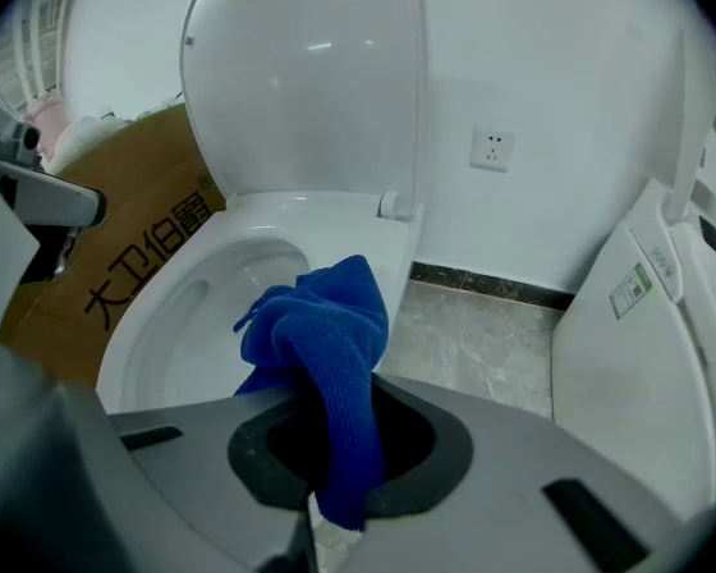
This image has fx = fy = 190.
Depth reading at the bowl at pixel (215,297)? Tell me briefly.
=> Roughly 0.312m from the viewpoint.
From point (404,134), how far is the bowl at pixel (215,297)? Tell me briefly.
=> I'd say 0.390m.
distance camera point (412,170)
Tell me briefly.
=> I'd estimate 0.187m.
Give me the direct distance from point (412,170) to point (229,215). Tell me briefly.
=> About 0.295m, straight-line.
